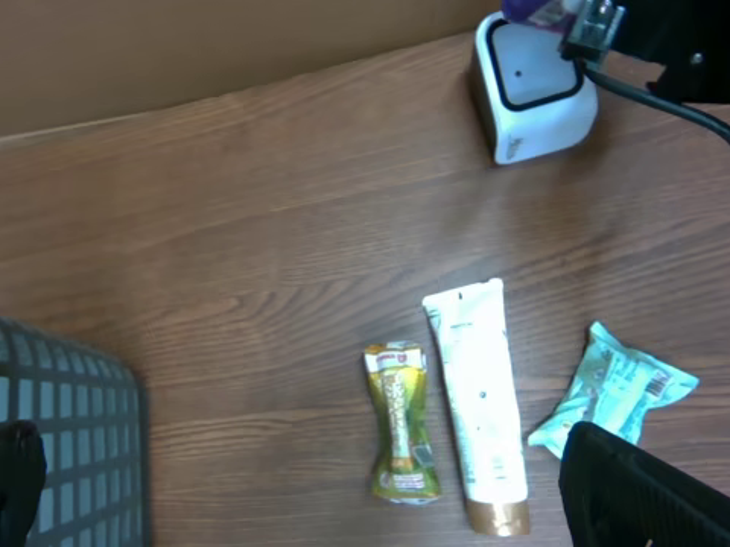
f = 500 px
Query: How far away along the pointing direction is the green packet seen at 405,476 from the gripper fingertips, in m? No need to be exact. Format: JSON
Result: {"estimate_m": 0.21}
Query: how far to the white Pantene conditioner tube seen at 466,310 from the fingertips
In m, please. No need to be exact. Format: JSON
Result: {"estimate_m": 0.39}
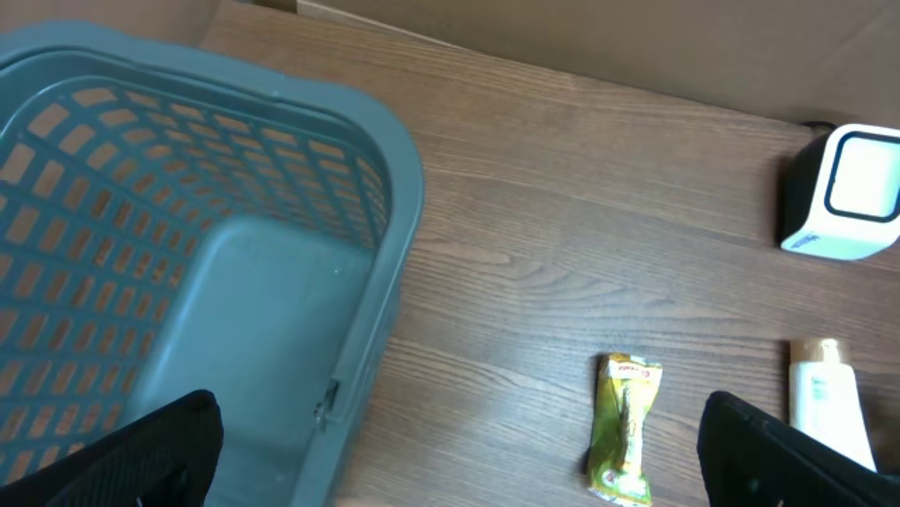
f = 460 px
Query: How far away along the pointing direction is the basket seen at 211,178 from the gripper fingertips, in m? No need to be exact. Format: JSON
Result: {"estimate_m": 0.34}
